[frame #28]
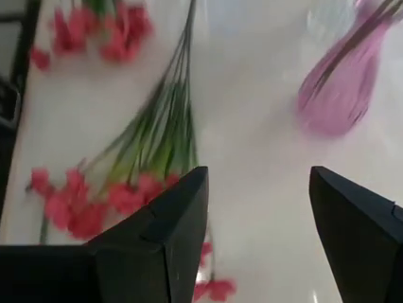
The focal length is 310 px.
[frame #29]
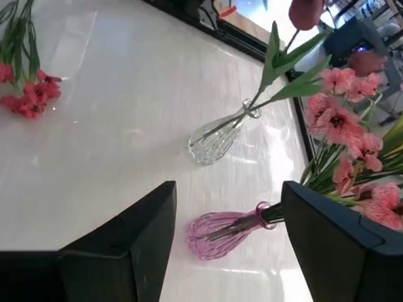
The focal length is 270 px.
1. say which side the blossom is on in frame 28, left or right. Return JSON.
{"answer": "left"}
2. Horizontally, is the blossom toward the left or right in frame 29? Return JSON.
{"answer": "right"}
